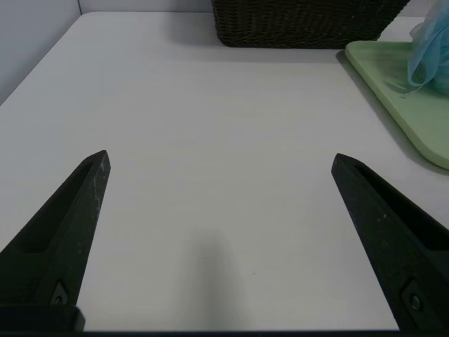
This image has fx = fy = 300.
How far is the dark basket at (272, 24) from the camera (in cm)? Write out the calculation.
Physical span ≈ 24.2 cm
Edges: (215, 24), (388, 24)
Apparent span = 388 - 215 = 173 px
Distance from the camera = focal length × physical span / apparent span = 300 × 24.2 / 173 = 42.0 cm
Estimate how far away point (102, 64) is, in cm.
40.9
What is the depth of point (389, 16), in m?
0.408
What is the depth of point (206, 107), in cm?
33.2
